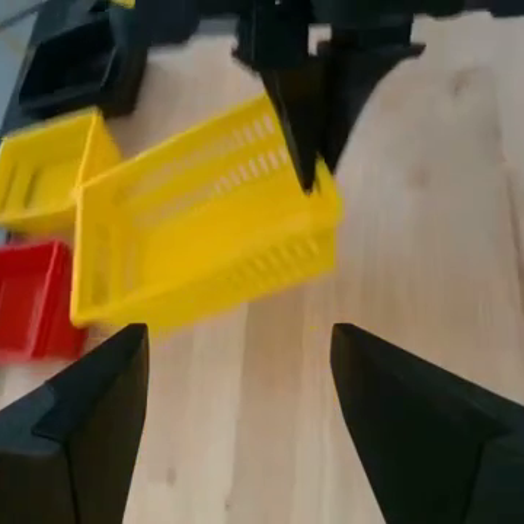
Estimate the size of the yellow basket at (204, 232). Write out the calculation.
Real size ~ 15.0 cm
Opposite edges: (75, 279), (327, 169)
Apparent size = sqrt((327 - 75)**2 + (279 - 169)**2) = 275 px
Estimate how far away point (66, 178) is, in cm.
55.5
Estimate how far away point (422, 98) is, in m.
0.372
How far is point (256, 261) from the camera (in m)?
0.232
